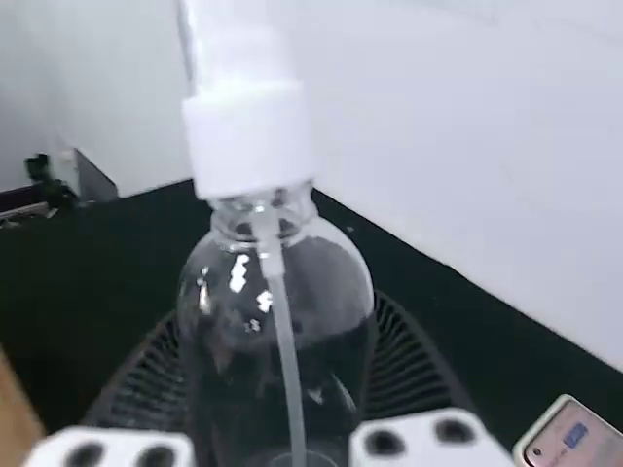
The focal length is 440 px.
> I'd like the distance from the camera to the spot at column 340, row 176.
535 mm.
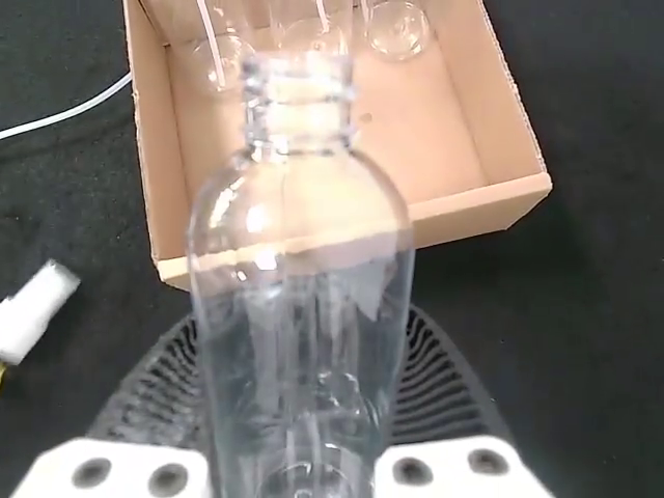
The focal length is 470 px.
> I'd like the distance from the camera to the cardboard box at column 160, row 196.
195 mm.
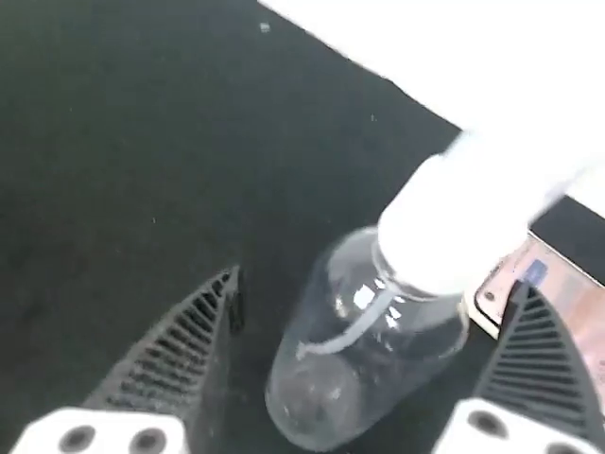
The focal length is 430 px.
> I'd like the distance from the camera to the capped bottle at column 359, row 370.
111 mm.
